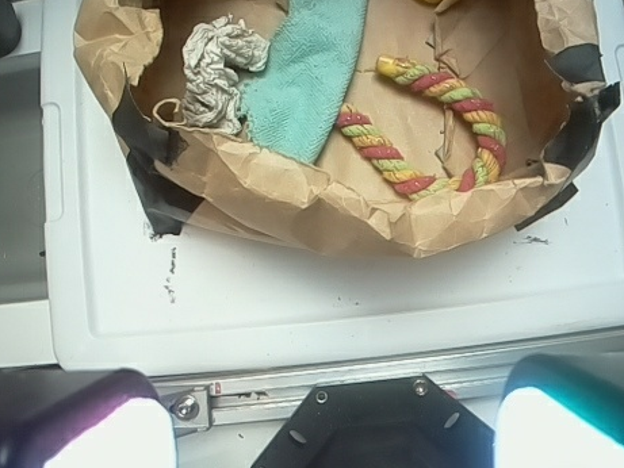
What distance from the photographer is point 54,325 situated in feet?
0.977

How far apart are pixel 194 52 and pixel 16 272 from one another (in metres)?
0.199

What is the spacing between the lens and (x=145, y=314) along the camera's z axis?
0.968ft

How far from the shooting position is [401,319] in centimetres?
28.3

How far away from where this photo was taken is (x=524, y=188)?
190 mm

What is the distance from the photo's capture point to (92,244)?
302 millimetres

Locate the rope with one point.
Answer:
(487,135)

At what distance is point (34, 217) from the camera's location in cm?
31.0

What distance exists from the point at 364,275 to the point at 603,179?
16.9 cm

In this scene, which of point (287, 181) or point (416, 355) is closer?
point (287, 181)

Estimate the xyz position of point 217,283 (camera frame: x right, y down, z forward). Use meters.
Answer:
(-0.062, 0.032, 0.294)

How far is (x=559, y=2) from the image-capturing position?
195mm

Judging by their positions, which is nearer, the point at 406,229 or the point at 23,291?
the point at 406,229

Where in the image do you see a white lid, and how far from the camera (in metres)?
(358, 287), 0.287 metres

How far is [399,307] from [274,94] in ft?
0.518

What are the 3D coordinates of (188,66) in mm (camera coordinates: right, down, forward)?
(-72, -97, 259)

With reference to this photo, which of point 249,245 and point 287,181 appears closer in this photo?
point 287,181

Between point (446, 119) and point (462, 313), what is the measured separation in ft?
0.416

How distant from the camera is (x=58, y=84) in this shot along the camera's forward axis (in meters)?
0.314
